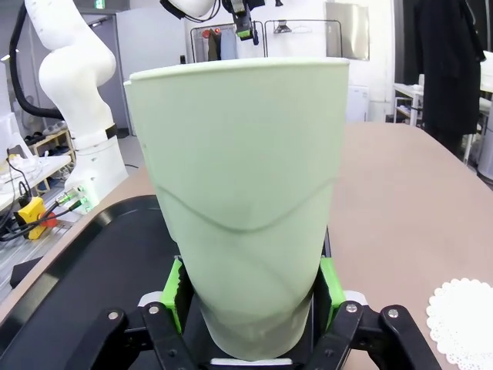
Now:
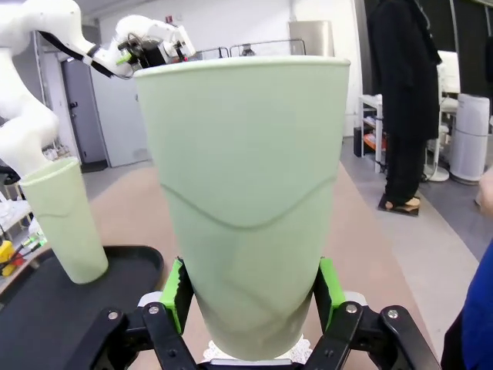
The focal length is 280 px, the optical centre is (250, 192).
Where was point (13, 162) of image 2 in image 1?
[60, 101]
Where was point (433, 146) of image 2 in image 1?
[464, 142]
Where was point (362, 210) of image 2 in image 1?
[477, 181]
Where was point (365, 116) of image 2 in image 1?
[398, 105]
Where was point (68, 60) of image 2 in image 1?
[94, 25]
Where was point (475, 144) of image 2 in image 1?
out of view
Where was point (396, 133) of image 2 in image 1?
[436, 123]
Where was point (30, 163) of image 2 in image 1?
[82, 102]
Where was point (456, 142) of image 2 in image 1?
[486, 142]
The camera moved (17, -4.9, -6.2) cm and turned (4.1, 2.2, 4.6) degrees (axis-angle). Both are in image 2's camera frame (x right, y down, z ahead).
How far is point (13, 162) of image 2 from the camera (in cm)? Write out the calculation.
Same point in image 1: (60, 101)
Lens distortion: too large to triangulate
Depth ≈ 50.3 cm
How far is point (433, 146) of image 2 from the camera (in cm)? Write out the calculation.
Same point in image 1: (464, 142)
Lens distortion: too large to triangulate
Depth ≈ 244.0 cm
